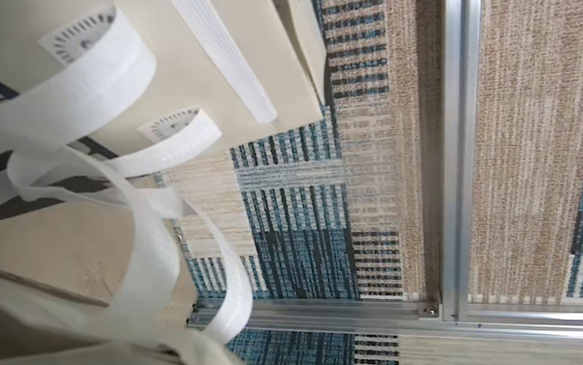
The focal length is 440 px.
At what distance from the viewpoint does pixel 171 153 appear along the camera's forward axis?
17.6 centimetres

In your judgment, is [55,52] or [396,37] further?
[396,37]

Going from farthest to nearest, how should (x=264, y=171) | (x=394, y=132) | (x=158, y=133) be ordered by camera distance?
(x=264, y=171), (x=394, y=132), (x=158, y=133)

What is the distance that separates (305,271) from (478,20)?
394mm

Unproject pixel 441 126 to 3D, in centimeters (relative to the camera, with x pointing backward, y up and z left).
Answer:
(-53.1, 5.7, -16.3)

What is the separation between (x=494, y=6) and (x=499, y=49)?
1.60 inches

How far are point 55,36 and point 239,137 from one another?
0.266ft

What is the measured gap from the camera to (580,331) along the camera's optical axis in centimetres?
61.6

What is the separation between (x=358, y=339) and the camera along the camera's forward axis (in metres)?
0.672

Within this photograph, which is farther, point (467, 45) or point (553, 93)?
point (553, 93)

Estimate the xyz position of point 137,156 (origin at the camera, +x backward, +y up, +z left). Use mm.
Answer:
(-172, 10, 63)

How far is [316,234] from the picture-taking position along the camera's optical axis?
64.5 centimetres

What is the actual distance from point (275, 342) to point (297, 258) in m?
0.132

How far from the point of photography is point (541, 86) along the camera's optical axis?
19.21 inches

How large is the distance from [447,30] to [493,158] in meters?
0.166

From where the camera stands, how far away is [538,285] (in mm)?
619

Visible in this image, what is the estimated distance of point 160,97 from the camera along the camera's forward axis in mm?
154

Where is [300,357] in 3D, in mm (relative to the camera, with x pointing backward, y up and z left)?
(-662, -245, -9)

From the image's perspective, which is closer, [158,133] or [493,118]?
[158,133]

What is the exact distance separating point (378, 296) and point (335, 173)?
0.210 metres

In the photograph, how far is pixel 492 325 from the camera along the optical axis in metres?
0.635

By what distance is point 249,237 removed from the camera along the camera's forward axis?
66.6cm

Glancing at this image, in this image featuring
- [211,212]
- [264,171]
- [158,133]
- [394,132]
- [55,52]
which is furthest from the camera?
[211,212]
